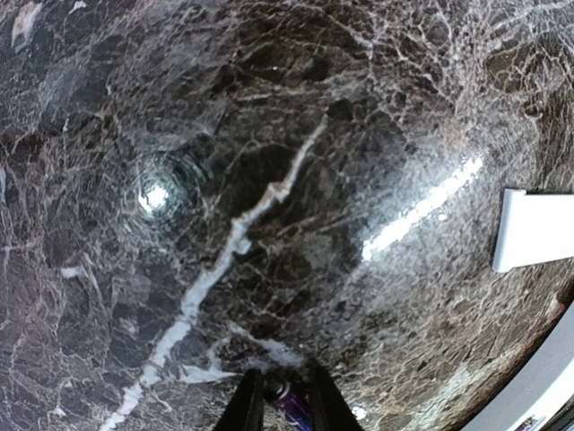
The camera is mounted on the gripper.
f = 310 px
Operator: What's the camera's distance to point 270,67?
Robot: ~6.8 centimeters
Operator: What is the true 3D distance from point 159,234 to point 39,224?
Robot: ~4.4 centimeters
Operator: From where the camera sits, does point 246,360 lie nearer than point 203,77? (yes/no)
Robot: No
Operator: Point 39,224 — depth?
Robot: ~7.8 centimeters
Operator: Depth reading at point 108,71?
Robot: ~6.6 centimeters
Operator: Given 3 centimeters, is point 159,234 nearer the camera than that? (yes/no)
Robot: No
